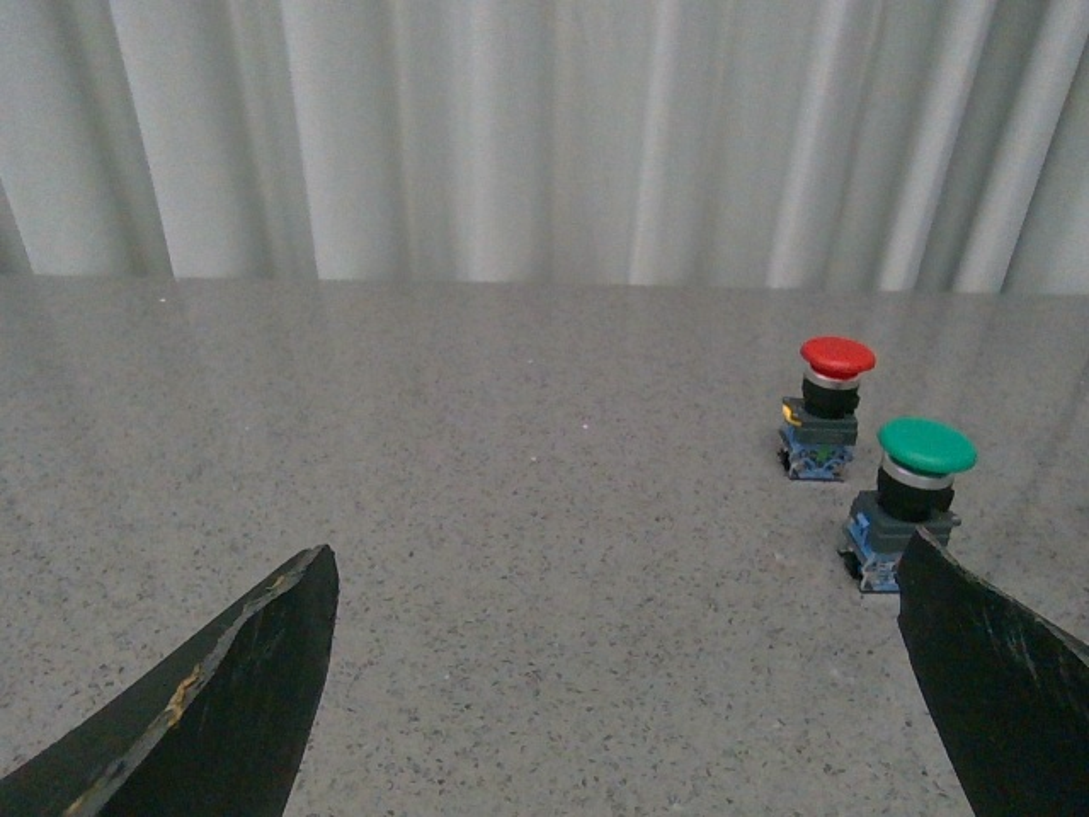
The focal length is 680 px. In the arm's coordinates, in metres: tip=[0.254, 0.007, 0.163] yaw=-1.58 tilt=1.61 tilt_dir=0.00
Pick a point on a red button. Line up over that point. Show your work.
Red button: pixel (841, 358)
Going straight down, the gripper lands: below the image
Offset right in the image ~ 0.147 m
Offset up in the image ~ 0.245 m
Image right, in the arm's axes = (cos(yaw), sin(yaw)) = (cos(-1.58), sin(-1.58)) = (-0.009, -1.000)
Image up, in the arm's axes = (-sin(yaw), cos(yaw)) = (1.000, -0.009)
Move = offset right * image right + offset up * image up = 0.147 * (-0.009, -1.000) + 0.245 * (1.000, -0.009) = (0.244, -0.149) m
New position = tip + move = (0.254, 0.007) + (0.244, -0.149) = (0.498, -0.142) m
Length of the move = sqrt(0.244**2 + (-0.149)**2) = 0.286 m
Lined up already (within 0.02 m)? 0.286 >= 0.02, so no
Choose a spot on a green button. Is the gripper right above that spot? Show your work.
Green button: pixel (928, 446)
Going straight down, the gripper lands: below the image
Offset right in the image ~ 0.151 m
Offset up in the image ~ 0.160 m
Image right, in the arm's axes = (cos(yaw), sin(yaw)) = (cos(-1.58), sin(-1.58)) = (-0.009, -1.000)
Image up, in the arm's axes = (-sin(yaw), cos(yaw)) = (1.000, -0.009)
Move = offset right * image right + offset up * image up = 0.151 * (-0.009, -1.000) + 0.160 * (1.000, -0.009) = (0.159, -0.152) m
New position = tip + move = (0.254, 0.007) + (0.159, -0.152) = (0.413, -0.145) m
Length of the move = sqrt(0.159**2 + (-0.152)**2) = 0.220 m
Lined up (within 0.02 m)? 0.220 >= 0.02, so no
